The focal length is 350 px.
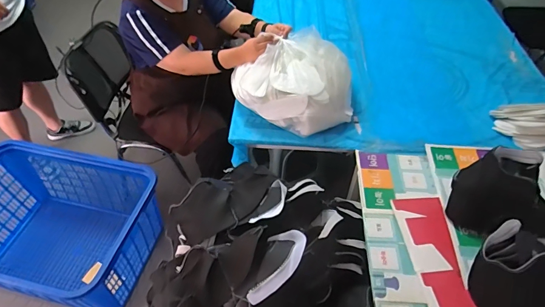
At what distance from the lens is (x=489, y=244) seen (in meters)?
0.77

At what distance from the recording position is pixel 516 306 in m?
0.76

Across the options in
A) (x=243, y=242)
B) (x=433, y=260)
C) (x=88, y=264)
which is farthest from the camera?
(x=88, y=264)

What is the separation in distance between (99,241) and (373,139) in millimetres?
1396

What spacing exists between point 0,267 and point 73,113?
0.92 metres

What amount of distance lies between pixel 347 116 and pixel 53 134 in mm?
1876

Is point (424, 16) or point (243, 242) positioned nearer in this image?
point (243, 242)

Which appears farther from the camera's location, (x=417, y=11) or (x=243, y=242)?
(x=417, y=11)

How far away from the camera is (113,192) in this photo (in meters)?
1.72

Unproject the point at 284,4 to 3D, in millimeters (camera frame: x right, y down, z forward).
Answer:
(60, -759, 1800)

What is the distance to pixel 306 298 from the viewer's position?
80.2cm

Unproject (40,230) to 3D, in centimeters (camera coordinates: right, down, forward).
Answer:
(-113.9, 38.1, 173.9)

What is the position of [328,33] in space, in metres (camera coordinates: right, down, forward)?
(0.255, -0.544, 1.604)

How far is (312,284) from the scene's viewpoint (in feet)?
2.68

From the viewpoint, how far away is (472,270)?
0.83 meters

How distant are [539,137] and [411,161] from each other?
42.9cm

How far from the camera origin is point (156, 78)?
4.652 feet

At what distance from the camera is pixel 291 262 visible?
0.71 meters

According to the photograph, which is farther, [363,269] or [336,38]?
[336,38]

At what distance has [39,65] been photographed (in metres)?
1.75

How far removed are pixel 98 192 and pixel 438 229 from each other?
1519 mm

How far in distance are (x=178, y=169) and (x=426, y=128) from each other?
1068 mm

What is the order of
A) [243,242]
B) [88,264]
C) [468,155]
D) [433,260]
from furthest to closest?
[88,264] → [468,155] → [433,260] → [243,242]
